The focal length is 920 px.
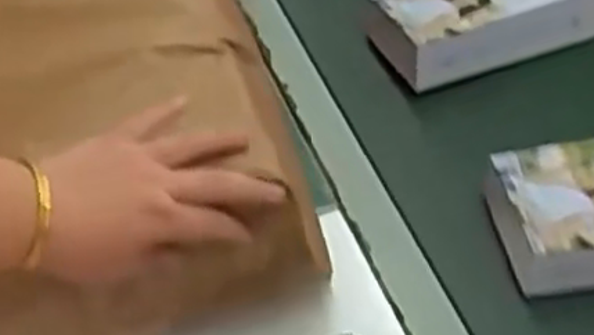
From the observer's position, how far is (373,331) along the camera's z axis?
2.255 ft

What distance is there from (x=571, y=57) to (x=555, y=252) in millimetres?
238

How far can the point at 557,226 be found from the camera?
681mm

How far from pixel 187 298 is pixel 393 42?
31.6cm

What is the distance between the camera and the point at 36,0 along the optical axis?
27.26 inches

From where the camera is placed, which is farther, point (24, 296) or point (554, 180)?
point (554, 180)

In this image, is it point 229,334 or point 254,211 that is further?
point 229,334

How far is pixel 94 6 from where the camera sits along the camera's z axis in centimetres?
70.3

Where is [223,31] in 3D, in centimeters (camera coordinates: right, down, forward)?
(-5.4, -9.9, 66.6)

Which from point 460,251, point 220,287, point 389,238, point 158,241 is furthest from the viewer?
point 460,251

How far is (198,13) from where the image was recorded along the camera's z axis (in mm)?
668

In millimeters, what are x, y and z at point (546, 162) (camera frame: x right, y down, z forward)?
(183, -4, 705)

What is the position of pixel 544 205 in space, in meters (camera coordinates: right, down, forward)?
(0.178, 0.027, 0.689)

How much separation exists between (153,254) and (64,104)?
5.67 inches

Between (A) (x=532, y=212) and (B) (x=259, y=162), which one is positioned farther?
(A) (x=532, y=212)

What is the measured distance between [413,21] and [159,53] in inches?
10.39

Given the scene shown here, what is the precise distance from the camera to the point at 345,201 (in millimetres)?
759

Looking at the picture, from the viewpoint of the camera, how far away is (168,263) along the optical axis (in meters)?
0.574

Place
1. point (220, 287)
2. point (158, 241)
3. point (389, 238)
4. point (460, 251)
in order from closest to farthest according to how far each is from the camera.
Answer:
1. point (158, 241)
2. point (220, 287)
3. point (389, 238)
4. point (460, 251)

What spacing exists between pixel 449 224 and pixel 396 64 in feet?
0.487

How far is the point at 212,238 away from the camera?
57.3 cm

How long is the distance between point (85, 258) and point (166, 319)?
0.437ft

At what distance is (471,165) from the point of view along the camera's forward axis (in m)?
0.803
